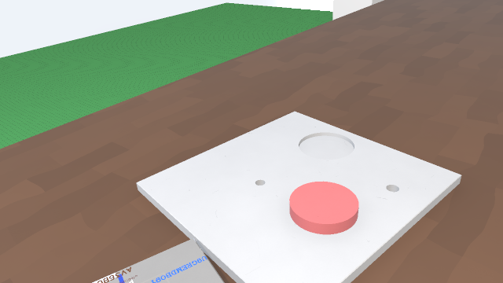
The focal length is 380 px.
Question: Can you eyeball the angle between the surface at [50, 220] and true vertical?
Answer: about 90°

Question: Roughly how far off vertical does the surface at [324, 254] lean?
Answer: about 90°

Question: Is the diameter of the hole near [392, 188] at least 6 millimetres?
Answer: yep

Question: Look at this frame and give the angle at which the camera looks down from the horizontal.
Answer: about 29°

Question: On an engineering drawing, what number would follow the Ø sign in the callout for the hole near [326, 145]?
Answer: about 52 millimetres

